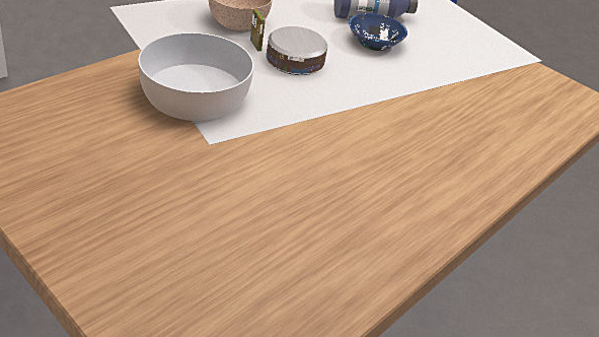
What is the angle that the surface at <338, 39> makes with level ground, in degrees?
0°
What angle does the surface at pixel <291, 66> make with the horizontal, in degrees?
89°
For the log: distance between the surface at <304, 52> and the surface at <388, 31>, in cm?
19.5 centimeters
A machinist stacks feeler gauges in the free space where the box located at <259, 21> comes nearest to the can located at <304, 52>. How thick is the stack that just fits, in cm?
0.9 centimeters
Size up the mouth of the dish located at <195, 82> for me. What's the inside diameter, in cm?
13.8 centimeters
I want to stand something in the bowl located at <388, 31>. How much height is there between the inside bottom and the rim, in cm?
2.5 centimeters
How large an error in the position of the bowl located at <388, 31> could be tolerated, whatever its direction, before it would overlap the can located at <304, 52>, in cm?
6.0 centimeters
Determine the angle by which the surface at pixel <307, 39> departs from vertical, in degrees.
90°
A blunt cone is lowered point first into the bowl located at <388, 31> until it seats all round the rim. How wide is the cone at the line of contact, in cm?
8.5 centimeters
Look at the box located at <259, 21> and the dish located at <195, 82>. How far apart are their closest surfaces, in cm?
7.2 centimeters
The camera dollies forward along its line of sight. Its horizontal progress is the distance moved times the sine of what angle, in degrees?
50°
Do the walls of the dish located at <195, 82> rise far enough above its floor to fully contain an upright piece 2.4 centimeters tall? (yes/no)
Yes
